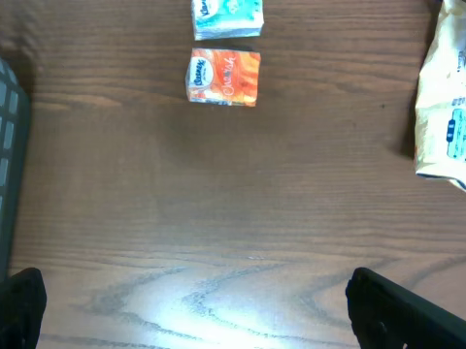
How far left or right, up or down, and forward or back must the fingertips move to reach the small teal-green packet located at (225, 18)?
Right 3.5 cm, up 7.5 cm, forward 30.1 cm.
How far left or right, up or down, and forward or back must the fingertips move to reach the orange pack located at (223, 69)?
Right 3.2 cm, up 2.7 cm, forward 27.3 cm.
